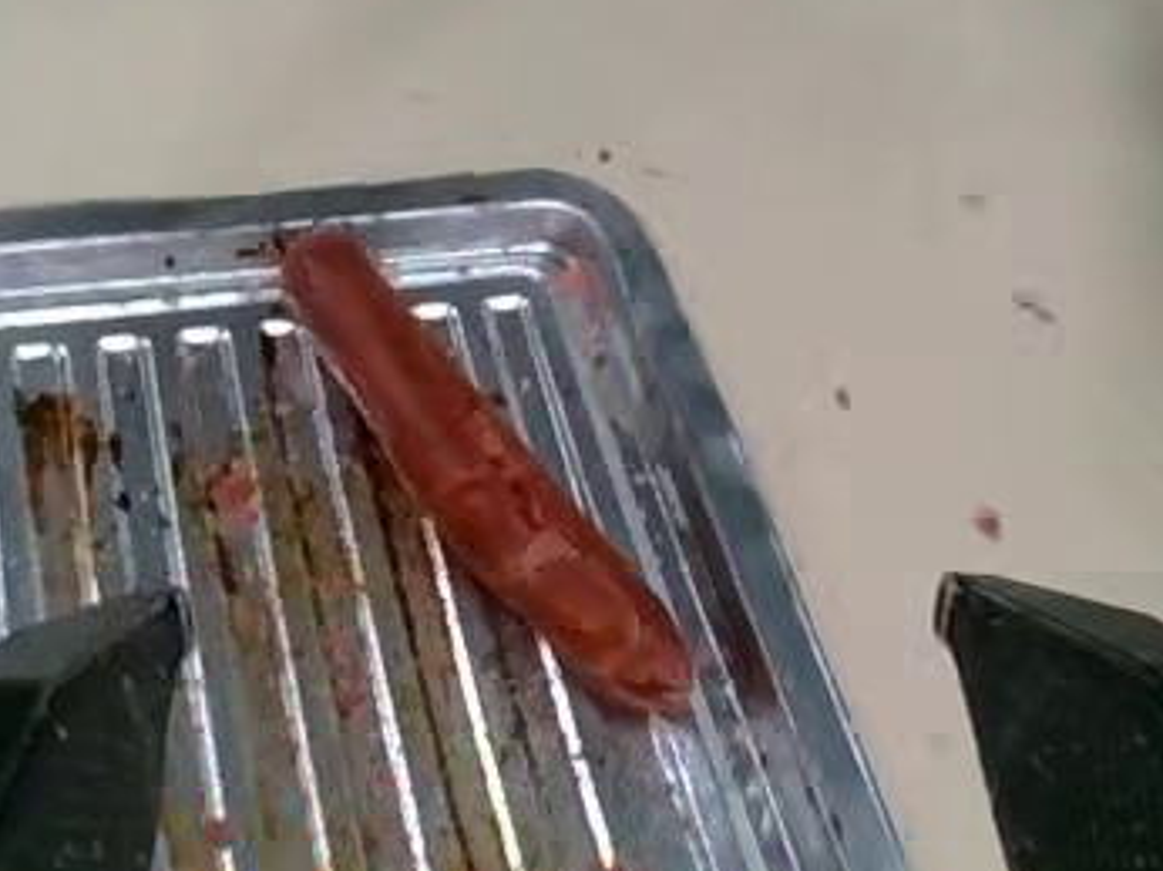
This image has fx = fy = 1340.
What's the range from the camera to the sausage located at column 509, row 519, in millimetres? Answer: ~192 millimetres.
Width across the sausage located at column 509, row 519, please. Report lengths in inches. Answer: ~0.7 inches.
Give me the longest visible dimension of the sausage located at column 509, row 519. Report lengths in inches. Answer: ~3.7 inches.
